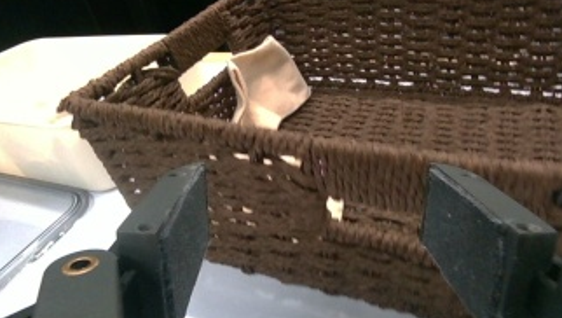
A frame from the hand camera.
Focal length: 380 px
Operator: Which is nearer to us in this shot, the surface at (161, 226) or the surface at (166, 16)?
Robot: The surface at (161, 226)
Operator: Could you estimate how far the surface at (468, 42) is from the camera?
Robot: Around 0.341 m
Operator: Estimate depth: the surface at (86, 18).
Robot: Around 1.375 m
